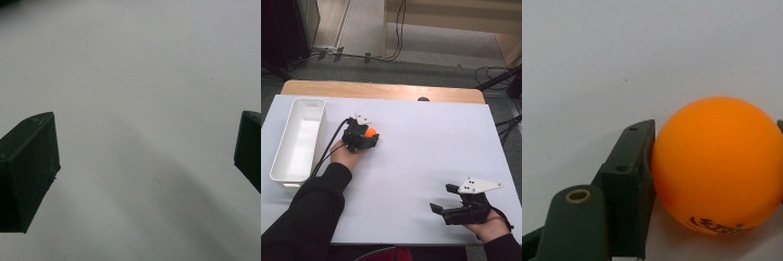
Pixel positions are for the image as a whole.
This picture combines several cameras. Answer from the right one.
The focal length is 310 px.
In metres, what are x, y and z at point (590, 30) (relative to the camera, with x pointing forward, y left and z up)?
(0.157, 0.030, 0.049)

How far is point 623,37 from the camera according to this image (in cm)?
15.2

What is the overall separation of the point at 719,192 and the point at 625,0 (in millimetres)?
133

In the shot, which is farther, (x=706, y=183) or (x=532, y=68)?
(x=532, y=68)

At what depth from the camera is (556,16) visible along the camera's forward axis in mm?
164

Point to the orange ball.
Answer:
(720, 164)

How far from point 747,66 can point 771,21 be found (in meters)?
0.035

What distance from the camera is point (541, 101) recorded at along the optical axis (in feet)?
0.443

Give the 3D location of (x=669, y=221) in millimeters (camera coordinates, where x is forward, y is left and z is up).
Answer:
(103, -6, -31)

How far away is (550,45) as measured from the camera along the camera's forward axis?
0.500ft

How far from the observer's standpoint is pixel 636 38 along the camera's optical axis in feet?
0.496

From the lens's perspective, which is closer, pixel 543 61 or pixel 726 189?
pixel 726 189

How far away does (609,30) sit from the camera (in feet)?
0.511

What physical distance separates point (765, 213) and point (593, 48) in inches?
4.45

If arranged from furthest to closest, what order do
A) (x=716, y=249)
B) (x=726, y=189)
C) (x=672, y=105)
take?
(x=672, y=105) > (x=716, y=249) > (x=726, y=189)

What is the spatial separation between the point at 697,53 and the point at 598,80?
47mm

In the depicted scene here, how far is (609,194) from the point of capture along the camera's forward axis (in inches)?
2.90

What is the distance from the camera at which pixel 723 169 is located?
6.8cm
